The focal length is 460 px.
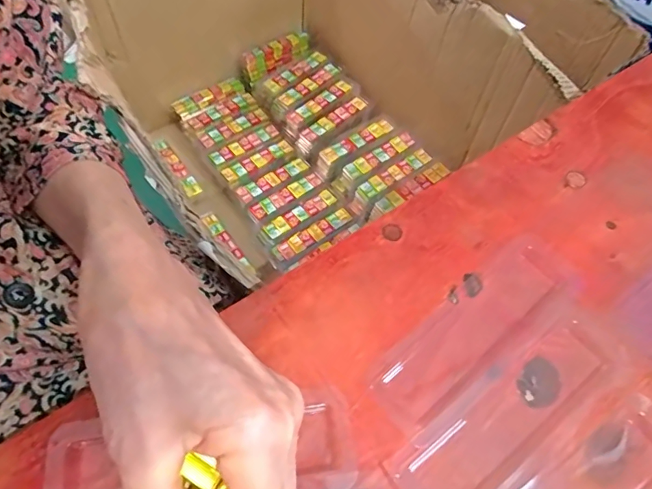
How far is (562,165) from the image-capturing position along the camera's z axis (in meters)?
0.315

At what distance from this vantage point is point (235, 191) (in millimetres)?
687

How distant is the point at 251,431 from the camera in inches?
5.83

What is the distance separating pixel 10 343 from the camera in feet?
0.825

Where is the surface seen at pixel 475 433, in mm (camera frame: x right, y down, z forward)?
(75, 96, 230)

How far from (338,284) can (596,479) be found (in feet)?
0.522

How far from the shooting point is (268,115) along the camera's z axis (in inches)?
30.35

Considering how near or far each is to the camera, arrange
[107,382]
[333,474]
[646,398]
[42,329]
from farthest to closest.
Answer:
[42,329] > [646,398] > [333,474] > [107,382]

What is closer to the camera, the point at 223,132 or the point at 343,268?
the point at 343,268

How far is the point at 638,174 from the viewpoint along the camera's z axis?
1.017 ft

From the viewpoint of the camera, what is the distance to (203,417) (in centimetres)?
14.9

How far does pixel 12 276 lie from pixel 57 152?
7.7 cm

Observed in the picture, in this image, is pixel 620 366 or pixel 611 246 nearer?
pixel 620 366

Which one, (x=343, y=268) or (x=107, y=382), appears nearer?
(x=107, y=382)

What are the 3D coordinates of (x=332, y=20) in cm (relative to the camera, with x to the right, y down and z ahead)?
(1.0, -35.5, 72.3)

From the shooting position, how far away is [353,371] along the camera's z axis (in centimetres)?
23.8

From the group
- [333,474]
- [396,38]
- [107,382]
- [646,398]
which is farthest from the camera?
[396,38]

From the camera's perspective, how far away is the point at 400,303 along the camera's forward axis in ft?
0.850

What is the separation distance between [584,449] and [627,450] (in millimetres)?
22

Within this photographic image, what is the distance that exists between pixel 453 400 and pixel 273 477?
0.393ft

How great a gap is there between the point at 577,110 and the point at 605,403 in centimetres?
21.5

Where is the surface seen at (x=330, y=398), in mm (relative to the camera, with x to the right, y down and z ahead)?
(2, 78, 230)

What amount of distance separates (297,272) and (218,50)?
0.611 meters
